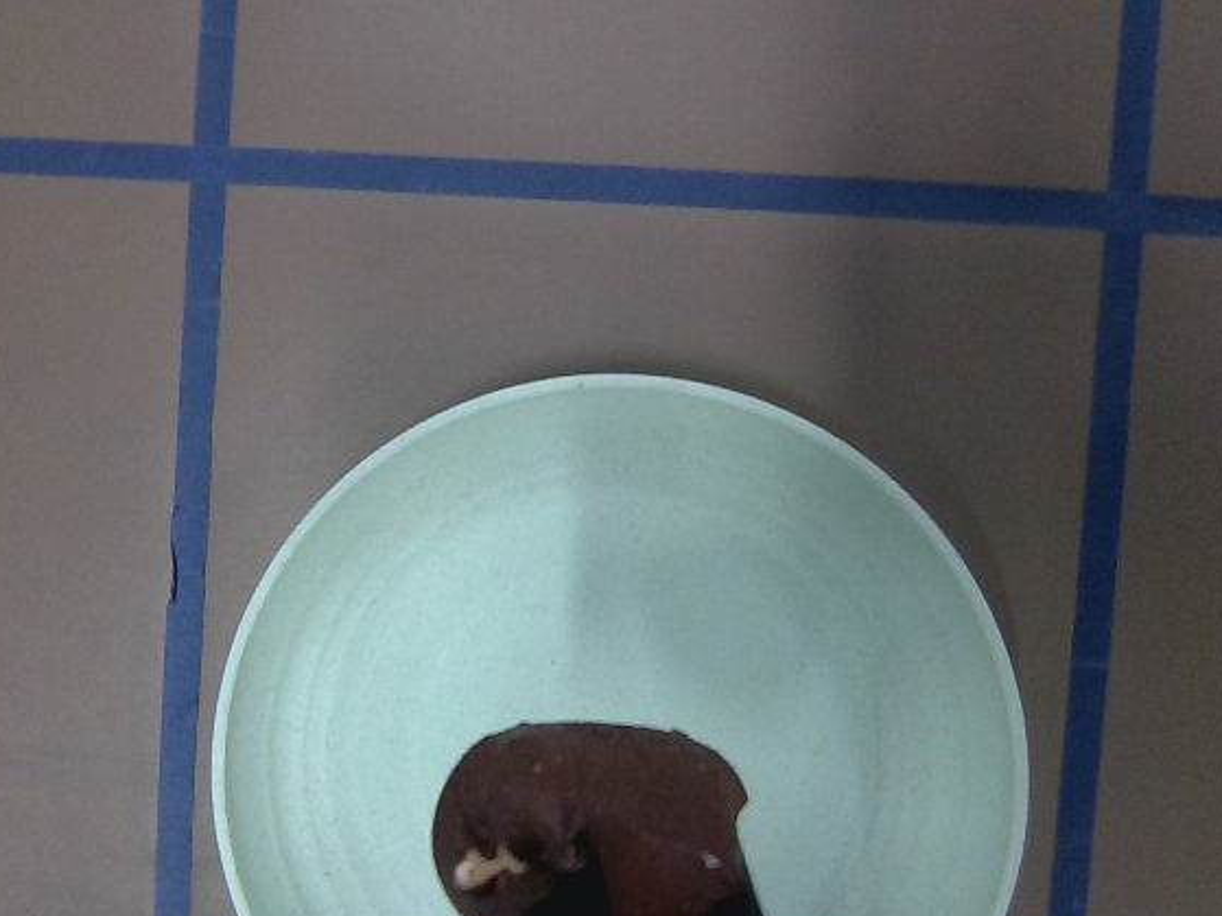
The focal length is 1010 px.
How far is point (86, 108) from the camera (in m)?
0.27
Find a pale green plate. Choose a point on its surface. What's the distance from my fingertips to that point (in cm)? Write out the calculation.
Where the fingertips would meet: pixel (652, 888), depth ≈ 16.0 cm
Pale green plate: pixel (595, 547), depth ≈ 26.6 cm
Forward = object depth − fingertip depth = 26.6 − 16.0 = 10.6 cm
Right of the fingertips ≈ -0.7 cm
Down from the fingertips ≈ -5.1 cm
Total distance = √(forward² + right² + down²) = √(10.6² + (-0.7)² + (-5.1)²) = 11.8 cm
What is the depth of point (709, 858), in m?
0.13
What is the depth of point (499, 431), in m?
0.25
